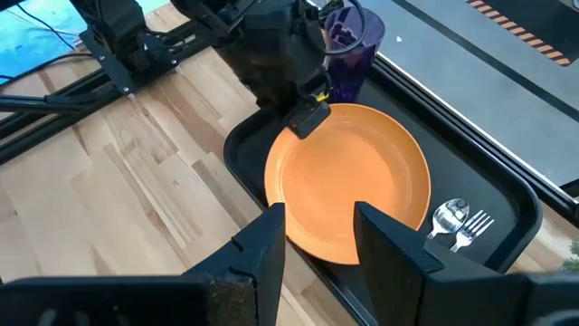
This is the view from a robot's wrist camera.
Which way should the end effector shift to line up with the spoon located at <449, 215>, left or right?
right
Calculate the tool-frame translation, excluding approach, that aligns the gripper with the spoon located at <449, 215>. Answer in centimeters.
right by 23.9 and down by 18.7
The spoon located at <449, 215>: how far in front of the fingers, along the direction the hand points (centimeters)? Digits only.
31.6
